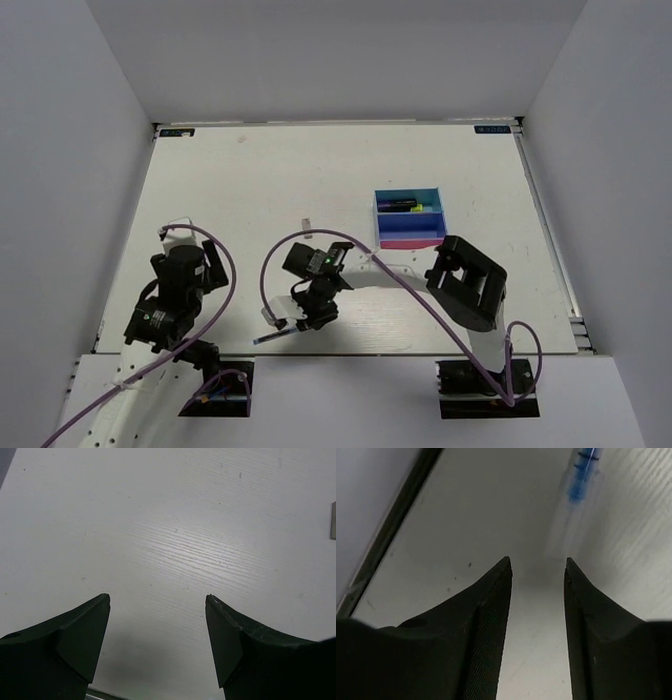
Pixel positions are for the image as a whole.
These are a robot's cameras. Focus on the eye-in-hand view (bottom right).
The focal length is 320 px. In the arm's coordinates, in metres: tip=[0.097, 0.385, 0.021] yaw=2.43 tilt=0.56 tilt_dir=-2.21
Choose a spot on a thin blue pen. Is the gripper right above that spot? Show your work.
Thin blue pen: at (595, 450)
Spot straight below the gripper: (538, 558)
Error right in the image: about 0.024 m
Error up in the image: about 0.051 m
Image right, in the arm's axes = (cos(yaw), sin(yaw)) = (cos(2.43), sin(2.43)) = (-0.757, 0.653)
Image up, in the arm's axes = (-sin(yaw), cos(yaw)) = (-0.653, -0.757)
Move = error right * image right + error up * image up = 0.024 * (-0.757, 0.653) + 0.051 * (-0.653, -0.757) = (-0.051, -0.023) m
Goal = tip + move = (0.097, 0.385) + (-0.051, -0.023) = (0.046, 0.362) m
Length of the move = sqrt((-0.051)^2 + (-0.023)^2) = 0.056 m
Lined up (within 0.02 m)? 0.056 >= 0.02, so no
